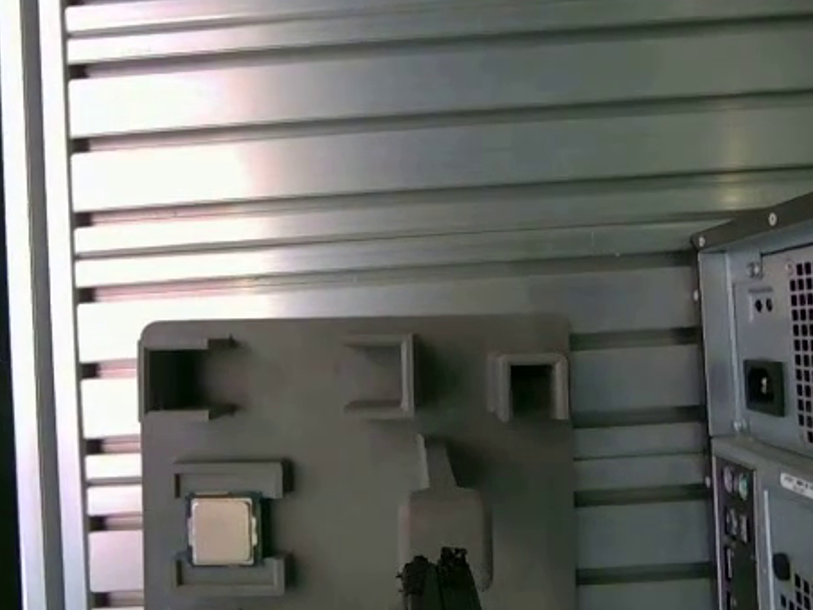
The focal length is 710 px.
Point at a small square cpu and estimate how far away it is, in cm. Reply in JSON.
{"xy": [222, 520], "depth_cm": 34.8}
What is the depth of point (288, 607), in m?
0.360
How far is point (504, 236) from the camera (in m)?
0.368
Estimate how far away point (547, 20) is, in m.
0.371
